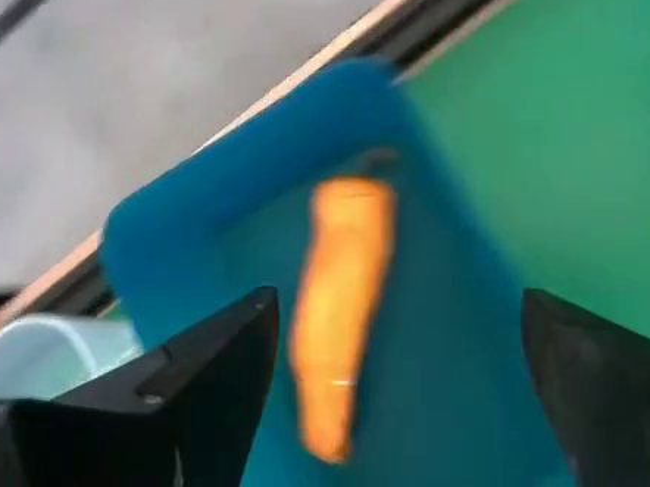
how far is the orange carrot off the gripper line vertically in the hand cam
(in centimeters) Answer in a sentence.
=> Viewed through the wrist-mounted camera, the orange carrot is displaced vertically from the gripper's boresight by 4.9 cm down.
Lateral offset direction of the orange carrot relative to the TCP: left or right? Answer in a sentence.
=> Compared with the jaws, the orange carrot is off to the left.
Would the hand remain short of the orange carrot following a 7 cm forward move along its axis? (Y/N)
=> Y
